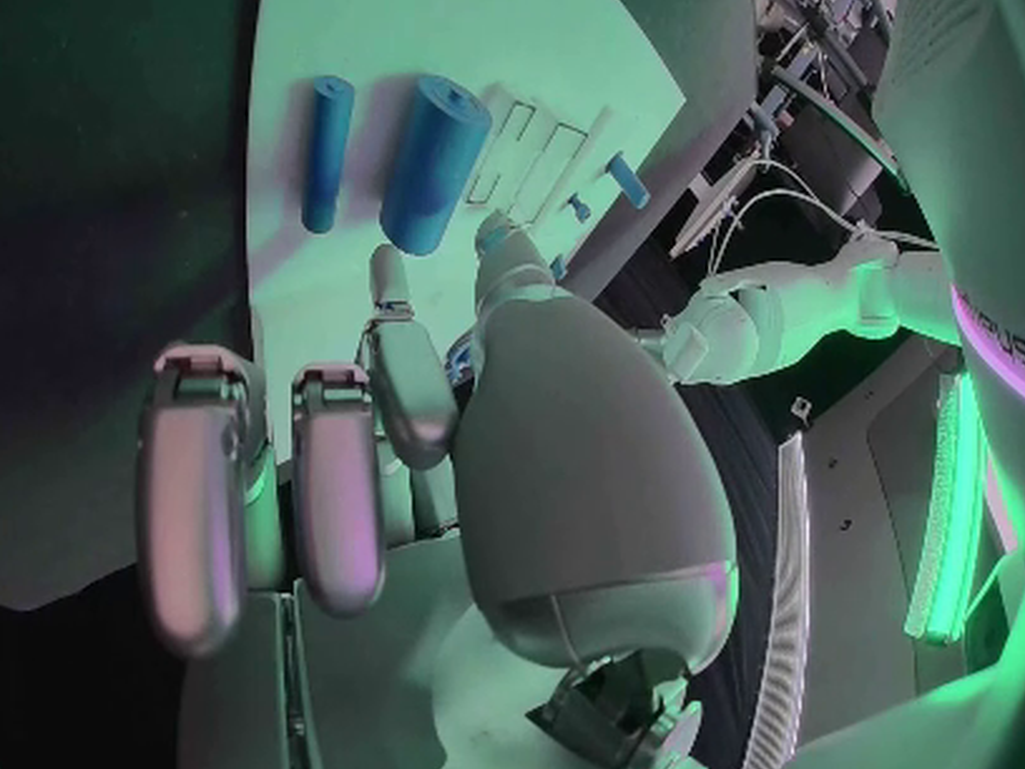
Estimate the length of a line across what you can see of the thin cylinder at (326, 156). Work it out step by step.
Physical span: about 5.0 cm
Endpoints: (320, 233), (334, 77)
Span in pixels = sqrt((334 - 320)^2 + (233 - 77)^2) = 157 px
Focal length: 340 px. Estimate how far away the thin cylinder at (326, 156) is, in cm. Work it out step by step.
Depth = focal length * physical span / span in pixels = 340 * 5.0 / 157 = 10.8 cm
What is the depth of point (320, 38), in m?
0.089
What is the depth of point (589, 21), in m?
0.147
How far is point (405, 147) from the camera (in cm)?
12.6
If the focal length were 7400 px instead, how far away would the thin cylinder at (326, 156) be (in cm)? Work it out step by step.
Depth = focal length * physical span / span in pixels = 7400 * 5.0 / 157 = 235.7 cm
